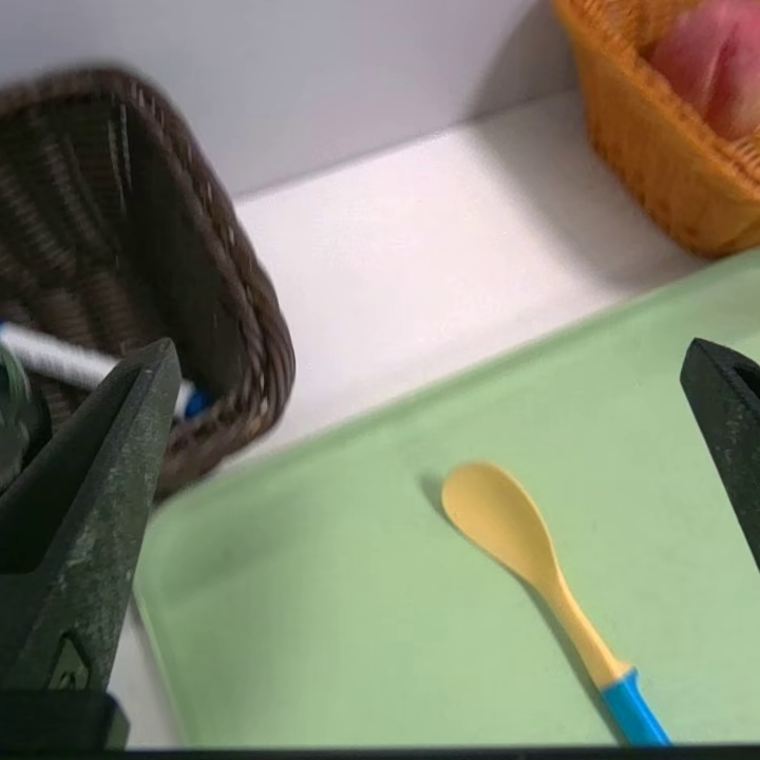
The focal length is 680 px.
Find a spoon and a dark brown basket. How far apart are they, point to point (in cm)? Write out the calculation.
Spoon: pixel (490, 508), depth: about 29.4 cm
Dark brown basket: pixel (30, 204), depth: about 32.0 cm
Gap in the image plane: about 25.4 cm
Depth gap = 32.0 - 29.4 = 2.6 cm
Distance = sqrt(gap in the image plane^2 + depth gap^2) = sqrt(25.4^2 + 2.6^2) = 25.5 cm
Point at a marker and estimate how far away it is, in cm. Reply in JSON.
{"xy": [77, 365], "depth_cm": 31.6}
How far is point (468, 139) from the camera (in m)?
0.430
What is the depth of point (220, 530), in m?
0.299
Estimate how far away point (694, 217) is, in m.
0.357
